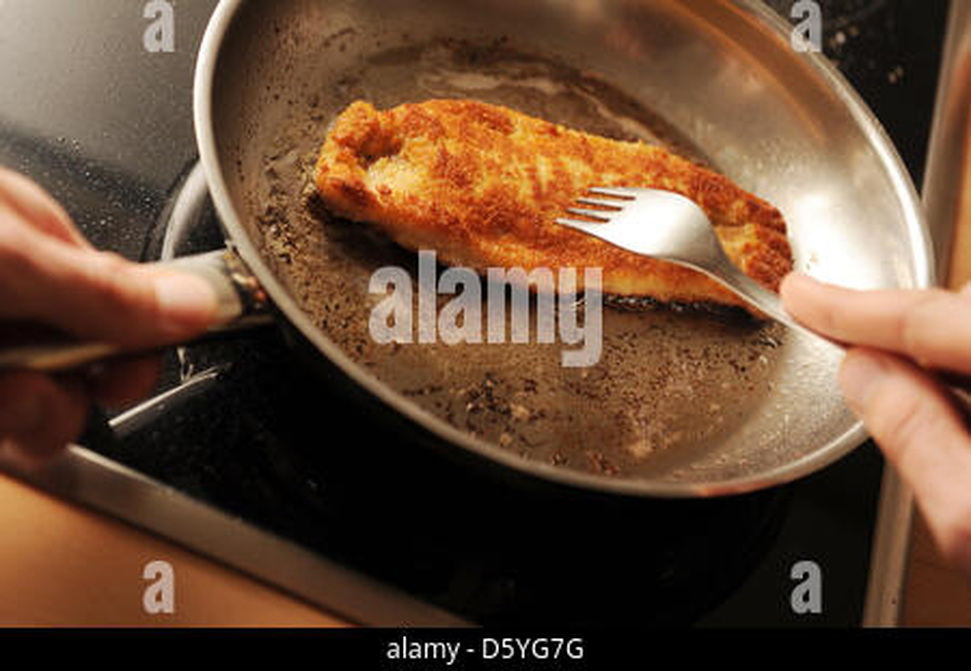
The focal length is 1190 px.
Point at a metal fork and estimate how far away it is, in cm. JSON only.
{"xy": [669, 238], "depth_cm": 41.9}
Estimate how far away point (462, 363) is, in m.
0.409
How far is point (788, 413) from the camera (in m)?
0.427
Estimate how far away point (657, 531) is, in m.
0.397
